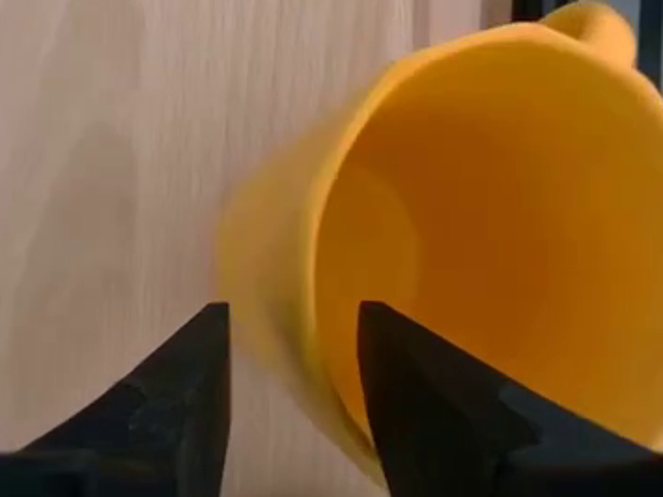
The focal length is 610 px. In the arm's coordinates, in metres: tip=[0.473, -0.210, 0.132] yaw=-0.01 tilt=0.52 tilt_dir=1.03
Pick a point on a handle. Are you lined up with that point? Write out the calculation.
Handle: pixel (587, 21)
Where the gripper would land: (302, 324)
Error right in the image ≈ 0.064 m
Error up in the image ≈ 0.063 m
Image right, in the arm's axes = (cos(yaw), sin(yaw)) = (cos(-0.01), sin(-0.01)) = (1.000, -0.010)
Image up, in the arm's axes = (-sin(yaw), cos(yaw)) = (0.010, 1.000)
Move = error right * image right + error up * image up = 0.064 * (1.000, -0.010) + 0.063 * (0.010, 1.000) = (0.065, 0.062) m
Goal = tip + move = (0.473, -0.210) + (0.065, 0.062) = (0.538, -0.148) m
Distance to move = sqrt(0.065^2 + 0.062^2) = 0.090 m
Lined up (within 0.02 m)? 0.090 >= 0.02, so no
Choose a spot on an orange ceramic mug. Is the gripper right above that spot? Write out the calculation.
Orange ceramic mug: pixel (492, 200)
Where the gripper would land: (302, 324)
Error right in the image ≈ 0.063 m
Error up in the image ≈ 0.028 m
Image right, in the arm's axes = (cos(yaw), sin(yaw)) = (cos(-0.01), sin(-0.01)) = (1.000, -0.010)
Image up, in the arm's axes = (-sin(yaw), cos(yaw)) = (0.010, 1.000)
Move = error right * image right + error up * image up = 0.063 * (1.000, -0.010) + 0.028 * (0.010, 1.000) = (0.063, 0.027) m
Goal = tip + move = (0.473, -0.210) + (0.063, 0.027) = (0.536, -0.183) m
Distance to move = sqrt(0.063^2 + 0.027^2) = 0.069 m
Lined up (within 0.02 m)? 0.069 >= 0.02, so no
